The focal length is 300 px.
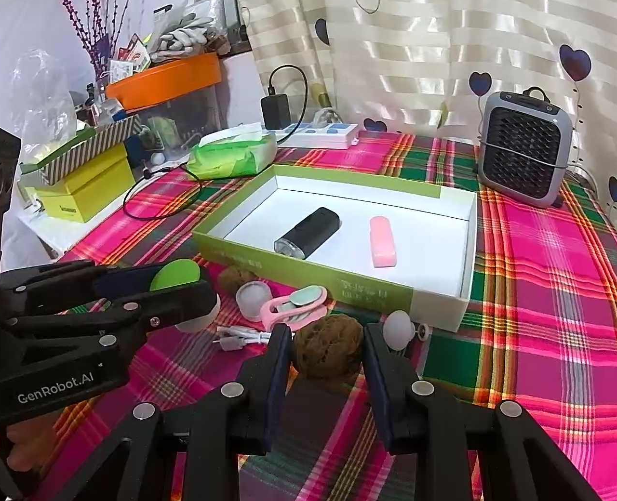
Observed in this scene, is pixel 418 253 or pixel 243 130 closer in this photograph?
pixel 418 253

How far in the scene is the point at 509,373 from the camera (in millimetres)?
152

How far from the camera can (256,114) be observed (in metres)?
0.654

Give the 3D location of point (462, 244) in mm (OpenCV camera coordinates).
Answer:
(145, -6, 254)

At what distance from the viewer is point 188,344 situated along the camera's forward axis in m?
0.210

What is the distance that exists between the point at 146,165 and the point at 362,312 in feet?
2.003

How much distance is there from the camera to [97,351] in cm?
7.7

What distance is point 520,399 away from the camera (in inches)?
5.32

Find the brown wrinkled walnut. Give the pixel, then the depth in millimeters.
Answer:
(328, 352), 101 millimeters

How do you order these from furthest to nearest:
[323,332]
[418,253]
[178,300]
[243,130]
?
[243,130], [418,253], [178,300], [323,332]

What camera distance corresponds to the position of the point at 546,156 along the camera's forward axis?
0.246 metres

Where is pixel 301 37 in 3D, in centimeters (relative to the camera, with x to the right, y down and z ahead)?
(-2.0, -40.3, 45.5)

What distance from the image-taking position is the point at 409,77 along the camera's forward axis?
439mm

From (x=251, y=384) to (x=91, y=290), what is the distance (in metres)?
0.125

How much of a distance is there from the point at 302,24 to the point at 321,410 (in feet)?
1.931

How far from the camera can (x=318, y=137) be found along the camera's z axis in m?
0.484

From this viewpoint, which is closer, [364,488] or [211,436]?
[211,436]

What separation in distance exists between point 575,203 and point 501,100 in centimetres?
19.8
